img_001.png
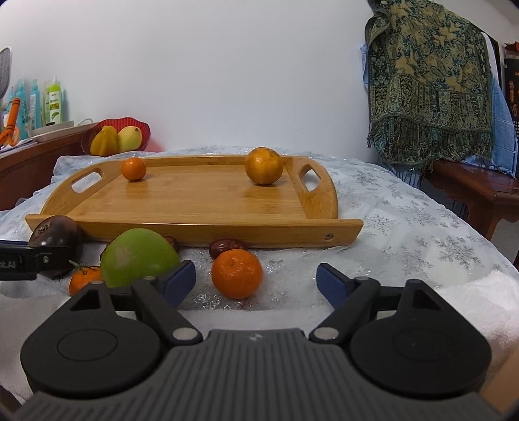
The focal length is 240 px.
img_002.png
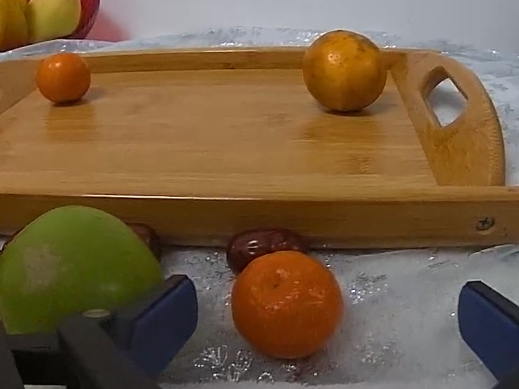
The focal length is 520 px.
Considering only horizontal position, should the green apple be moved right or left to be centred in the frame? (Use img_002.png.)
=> Right.
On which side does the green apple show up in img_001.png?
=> Left.
